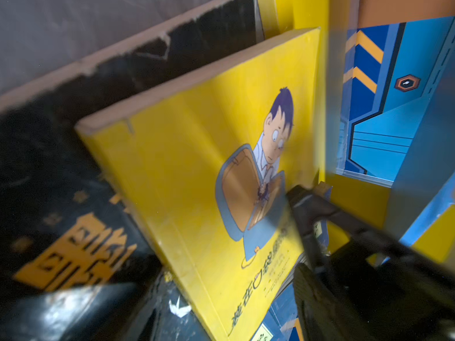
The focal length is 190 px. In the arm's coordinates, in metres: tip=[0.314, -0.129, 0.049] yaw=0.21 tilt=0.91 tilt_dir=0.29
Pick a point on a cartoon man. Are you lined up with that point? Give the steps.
Cartoon man: pixel (273, 162)
Where the gripper would land if it went straight down: (213, 265)
Error right in the picture ≈ 0.055 m
Error up in the picture ≈ 0.036 m
Picture right, in the arm's axes = (cos(yaw), sin(yaw)) = (cos(0.21), sin(0.21)) = (0.978, 0.208)
Picture up, in the arm's axes = (-sin(yaw), cos(yaw)) = (-0.208, 0.978)
Move = error right × picture right + error up × picture up = 0.055 × (0.978, 0.208) + 0.036 × (-0.208, 0.978) = (0.046, 0.047) m
Target = tip + move = (0.314, -0.129) + (0.046, 0.047) = (0.360, -0.082) m
Length of the move = √(0.046² + 0.047²) = 0.066 m
Lined up (within 0.02 m)? 0.066 ≥ 0.02, so no
